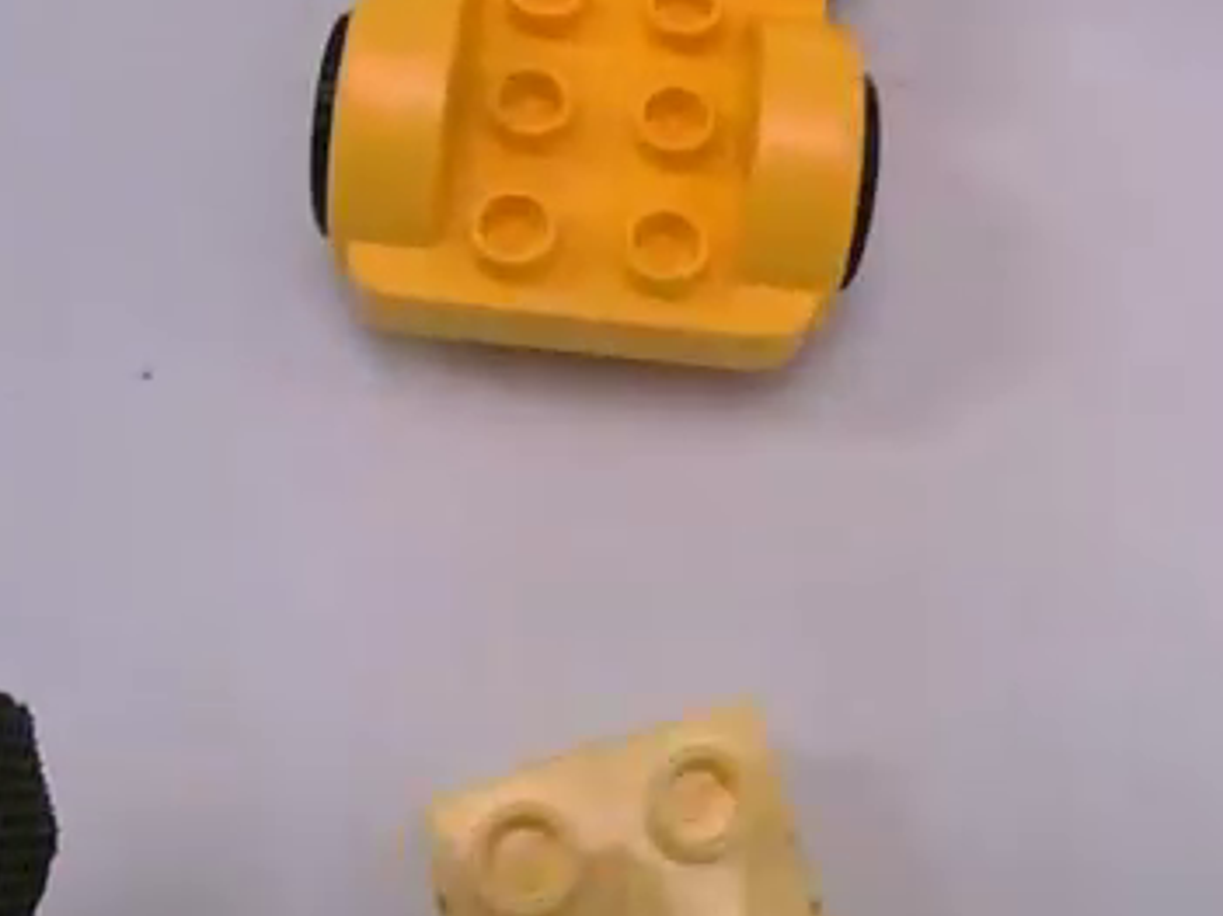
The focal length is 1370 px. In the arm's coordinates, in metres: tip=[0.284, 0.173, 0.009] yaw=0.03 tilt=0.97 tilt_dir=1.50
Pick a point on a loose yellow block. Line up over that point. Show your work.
Loose yellow block: at (642, 914)
Going straight down, the gripper lands at: (652, 818)
Gap right in the image ≈ 0.000 m
Gap up in the image ≈ -0.008 m
Image right, in the arm's axes = (cos(yaw), sin(yaw)) = (cos(0.03), sin(0.03)) = (1.000, 0.030)
Image up, in the arm's axes = (-sin(yaw), cos(yaw)) = (-0.030, 1.000)
Move = gap right · image right + gap up · image up = 0.000 · (1.000, 0.030) + (-0.008) · (-0.030, 1.000) = (0.000, -0.008) m
New position = tip + move = (0.284, 0.173) + (0.000, -0.008) = (0.284, 0.165) m
Distance to move = √(0.000² + (-0.008)²) = 0.008 m
Lined up before moving (within 0.02 m)? 0.008 < 0.02, so yes
